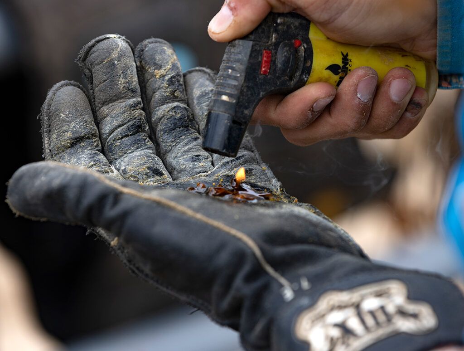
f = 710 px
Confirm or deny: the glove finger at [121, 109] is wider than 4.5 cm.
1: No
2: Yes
1

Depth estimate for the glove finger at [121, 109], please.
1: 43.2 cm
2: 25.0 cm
1

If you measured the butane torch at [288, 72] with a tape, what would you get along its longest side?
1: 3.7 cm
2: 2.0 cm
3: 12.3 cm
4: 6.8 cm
3

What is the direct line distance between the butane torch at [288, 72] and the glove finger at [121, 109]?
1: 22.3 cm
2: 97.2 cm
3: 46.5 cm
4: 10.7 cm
4

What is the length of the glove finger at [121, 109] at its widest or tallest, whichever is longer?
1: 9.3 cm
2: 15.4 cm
1

